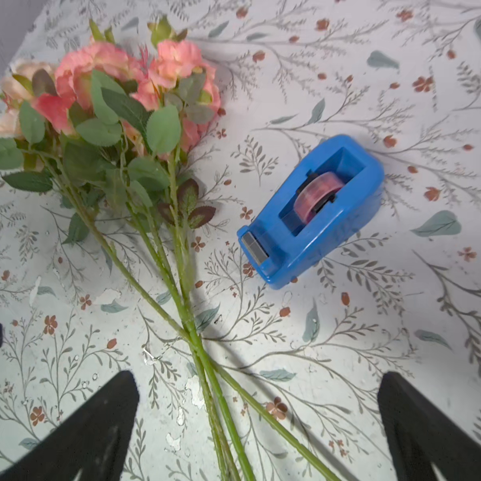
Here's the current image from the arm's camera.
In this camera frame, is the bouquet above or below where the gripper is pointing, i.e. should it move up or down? up
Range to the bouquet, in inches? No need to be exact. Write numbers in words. ten inches
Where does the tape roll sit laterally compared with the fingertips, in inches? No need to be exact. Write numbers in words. right by two inches
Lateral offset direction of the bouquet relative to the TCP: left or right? left
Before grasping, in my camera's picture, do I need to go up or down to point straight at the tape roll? up
